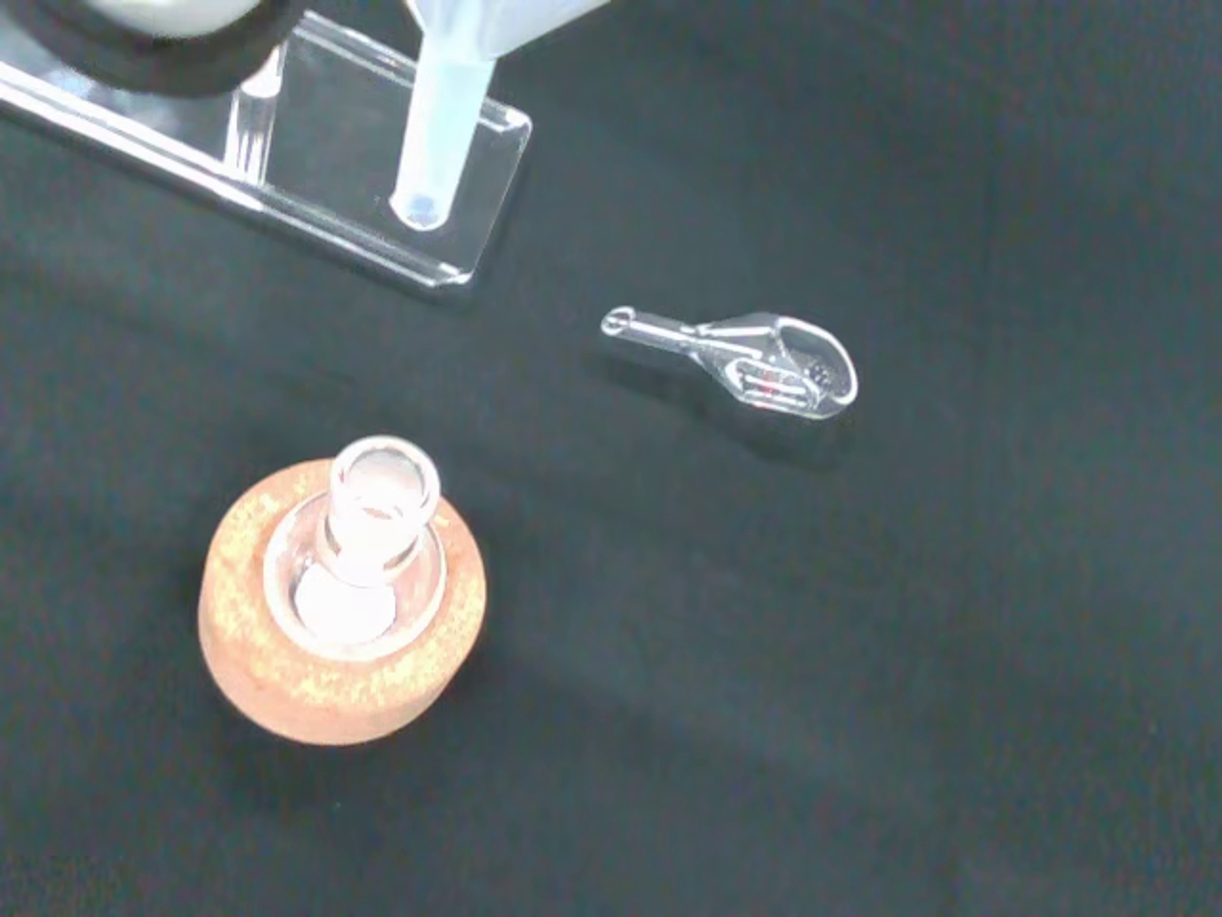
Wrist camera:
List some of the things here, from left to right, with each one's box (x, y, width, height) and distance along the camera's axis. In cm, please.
1. clear acrylic stand: [0, 11, 531, 277], 44.4 cm
2. clear glass weighing funnel: [601, 306, 256, 114], 46.1 cm

